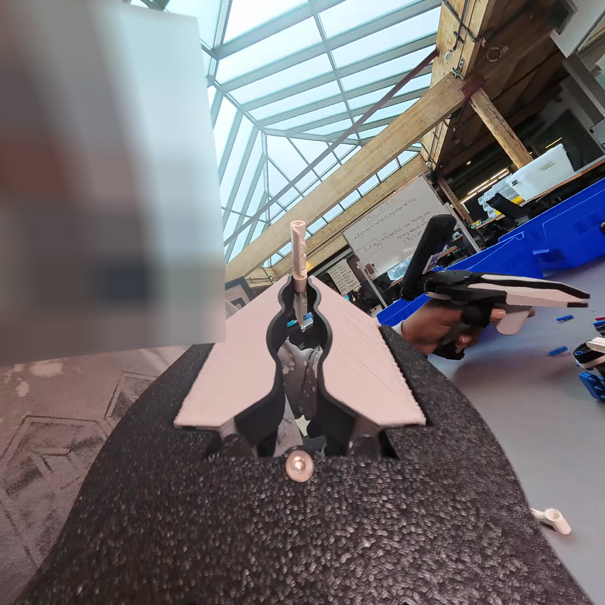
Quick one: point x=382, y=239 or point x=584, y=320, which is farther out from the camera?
point x=382, y=239

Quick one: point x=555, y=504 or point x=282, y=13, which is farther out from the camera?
point x=282, y=13

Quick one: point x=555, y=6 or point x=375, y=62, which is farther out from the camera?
point x=375, y=62

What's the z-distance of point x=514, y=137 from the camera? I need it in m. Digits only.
4.32

